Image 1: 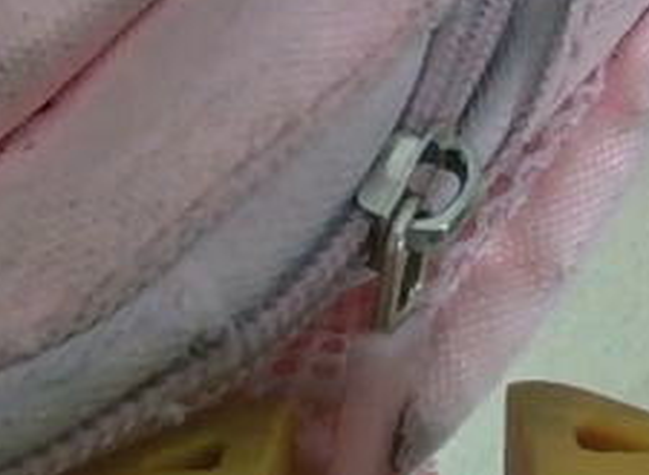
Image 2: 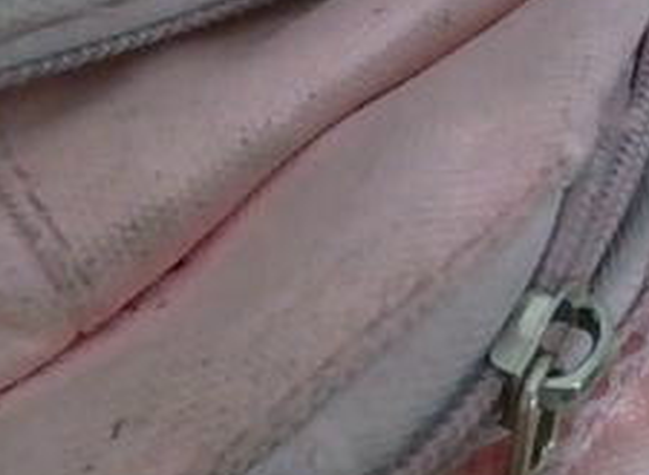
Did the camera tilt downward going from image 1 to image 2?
No.
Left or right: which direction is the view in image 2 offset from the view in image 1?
Left.
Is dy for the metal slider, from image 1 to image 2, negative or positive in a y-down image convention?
Positive.
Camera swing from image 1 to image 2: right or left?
Left.
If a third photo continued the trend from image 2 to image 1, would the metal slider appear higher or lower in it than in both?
Higher.
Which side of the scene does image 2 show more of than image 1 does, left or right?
Left.
